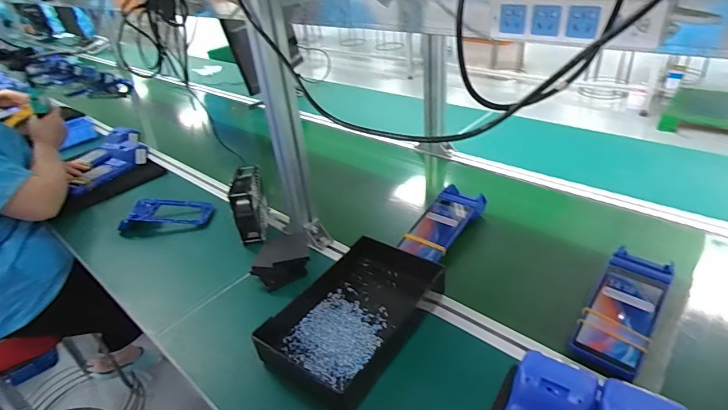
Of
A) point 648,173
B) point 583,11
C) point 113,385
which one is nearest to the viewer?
point 583,11

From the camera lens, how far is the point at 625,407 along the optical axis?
1.431ft

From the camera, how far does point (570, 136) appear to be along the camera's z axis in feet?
3.91

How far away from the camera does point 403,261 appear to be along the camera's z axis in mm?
712

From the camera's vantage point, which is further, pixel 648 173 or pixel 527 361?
pixel 648 173

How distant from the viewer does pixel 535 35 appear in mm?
526

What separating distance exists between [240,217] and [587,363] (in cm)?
60.0

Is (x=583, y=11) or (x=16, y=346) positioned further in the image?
(x=16, y=346)

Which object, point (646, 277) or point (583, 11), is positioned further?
point (646, 277)

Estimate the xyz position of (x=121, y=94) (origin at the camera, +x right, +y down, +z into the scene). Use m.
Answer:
(-1.094, -0.497, 1.925)

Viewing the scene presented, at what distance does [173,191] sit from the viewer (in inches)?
42.54

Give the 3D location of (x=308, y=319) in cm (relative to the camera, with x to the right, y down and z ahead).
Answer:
(-8.3, 17.1, 63.8)

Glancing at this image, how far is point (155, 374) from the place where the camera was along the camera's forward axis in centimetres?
144.2

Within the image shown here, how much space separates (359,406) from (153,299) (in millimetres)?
419

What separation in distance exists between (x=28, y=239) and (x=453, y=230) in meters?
0.88

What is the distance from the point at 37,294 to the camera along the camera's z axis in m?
0.95

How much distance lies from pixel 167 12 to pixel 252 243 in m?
0.49

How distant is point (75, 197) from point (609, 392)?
1090 millimetres

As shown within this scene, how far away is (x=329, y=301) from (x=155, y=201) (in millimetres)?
495

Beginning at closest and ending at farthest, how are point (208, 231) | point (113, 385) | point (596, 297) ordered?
point (596, 297) < point (208, 231) < point (113, 385)

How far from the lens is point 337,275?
0.68 m

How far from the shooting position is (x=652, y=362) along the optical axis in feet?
1.78

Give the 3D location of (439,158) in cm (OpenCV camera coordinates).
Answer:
(18.7, -11.5, 106.6)
